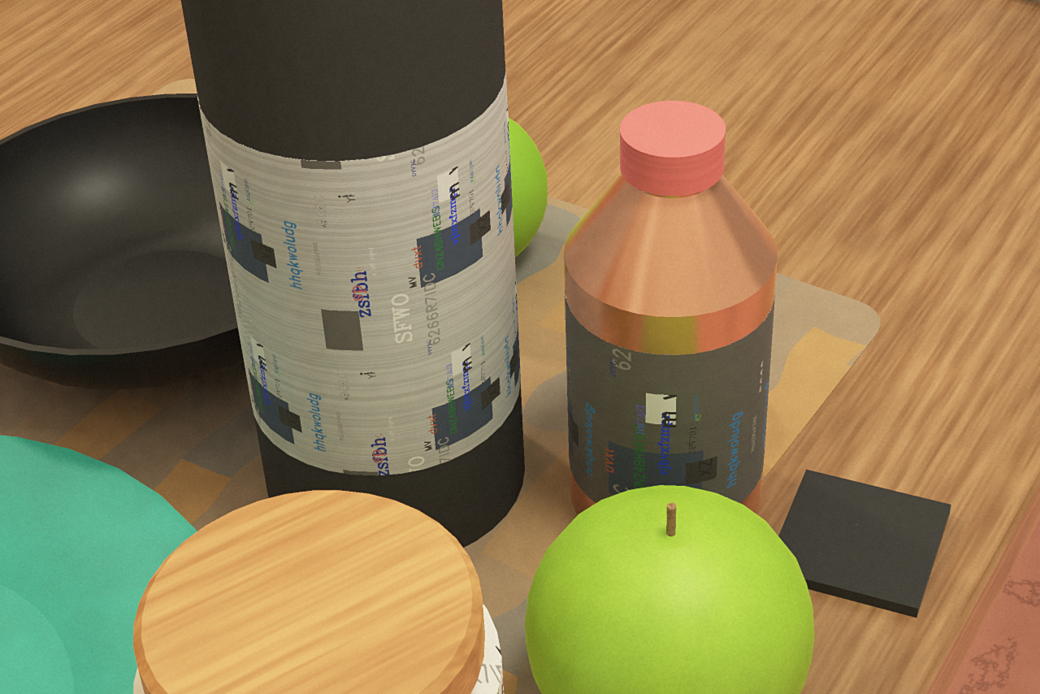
[INFO] Distance (the bowl at pixel (x=114, y=249), the tile at pixel (x=864, y=541)) (centimeters): 32
[INFO] camera depth of the surface at (x=248, y=249) (centimeters): 51
[INFO] the bottle at pixel (x=669, y=319) → the surface at (x=615, y=481) length (centimeters): 7
[INFO] estimated 3D distance, the surface at (x=183, y=568) to the surface at (x=293, y=305) (centimeters): 15
[INFO] more distant: the bowl at pixel (x=114, y=249) or the bottle at pixel (x=669, y=319): bowl
[INFO] camera range to the tile at pixel (x=864, y=541) (centimeters): 56
